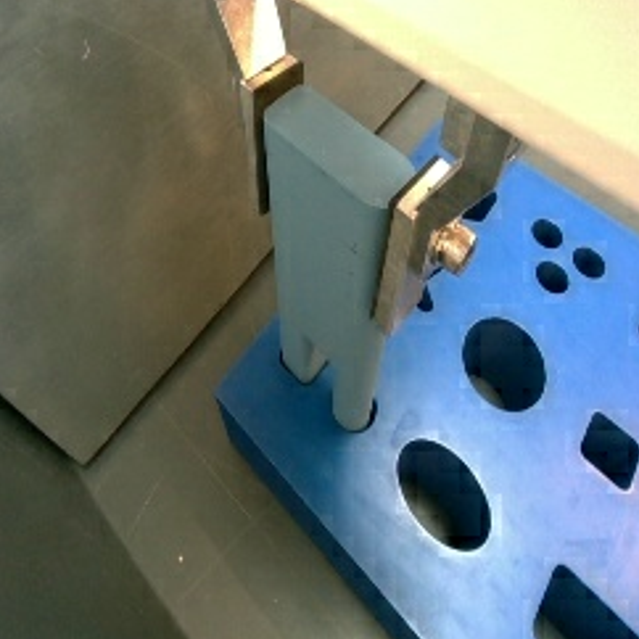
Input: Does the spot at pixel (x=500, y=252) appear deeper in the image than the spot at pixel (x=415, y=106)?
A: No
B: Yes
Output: A: No
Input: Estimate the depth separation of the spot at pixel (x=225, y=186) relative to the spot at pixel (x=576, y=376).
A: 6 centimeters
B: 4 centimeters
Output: A: 6 centimeters
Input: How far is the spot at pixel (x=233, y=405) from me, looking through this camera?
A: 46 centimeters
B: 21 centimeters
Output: B: 21 centimeters
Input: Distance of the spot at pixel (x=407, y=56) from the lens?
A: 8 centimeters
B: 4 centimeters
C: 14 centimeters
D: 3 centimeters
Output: A: 8 centimeters
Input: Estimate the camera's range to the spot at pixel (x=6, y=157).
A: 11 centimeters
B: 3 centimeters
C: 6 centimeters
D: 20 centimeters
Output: D: 20 centimeters
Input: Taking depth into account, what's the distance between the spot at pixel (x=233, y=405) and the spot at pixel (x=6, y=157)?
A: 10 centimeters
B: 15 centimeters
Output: B: 15 centimeters
